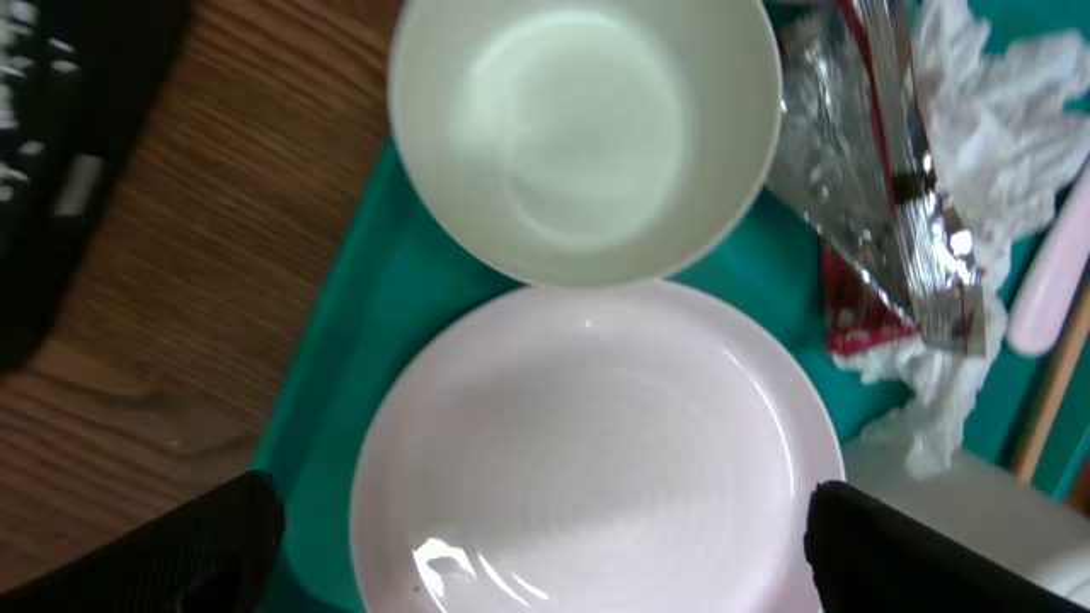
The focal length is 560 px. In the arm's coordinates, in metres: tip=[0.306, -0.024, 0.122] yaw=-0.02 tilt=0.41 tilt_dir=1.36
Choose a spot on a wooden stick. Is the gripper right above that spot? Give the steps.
Wooden stick: pixel (1061, 356)
Spot straight below the gripper: (518, 377)
Offset right in the image: about 0.227 m
Offset up in the image: about 0.009 m
Image right, in the arm's axes = (cos(yaw), sin(yaw)) = (cos(-0.02), sin(-0.02)) = (1.000, -0.020)
Image up, in the arm's axes = (-sin(yaw), cos(yaw)) = (0.020, 1.000)
Move = offset right * image right + offset up * image up = 0.227 * (1.000, -0.020) + 0.009 * (0.020, 1.000) = (0.227, 0.004) m
Goal = tip + move = (0.306, -0.024) + (0.227, 0.004) = (0.533, -0.020) m
Distance to move = sqrt(0.227^2 + 0.004^2) = 0.227 m
Lined up (within 0.02 m)? 0.227 >= 0.02, so no
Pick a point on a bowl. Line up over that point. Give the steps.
Bowl: pixel (585, 109)
Spot straight below the gripper: (518, 377)
Offset right in the image: about 0.024 m
Offset up in the image: about 0.101 m
Image right, in the arm's axes = (cos(yaw), sin(yaw)) = (cos(-0.02), sin(-0.02)) = (1.000, -0.020)
Image up, in the arm's axes = (-sin(yaw), cos(yaw)) = (0.020, 1.000)
Move = offset right * image right + offset up * image up = 0.024 * (1.000, -0.020) + 0.101 * (0.020, 1.000) = (0.026, 0.101) m
Goal = tip + move = (0.306, -0.024) + (0.026, 0.101) = (0.332, 0.077) m
Distance to move = sqrt(0.026^2 + 0.101^2) = 0.104 m
Already lined up (within 0.02 m)? 0.104 >= 0.02, so no
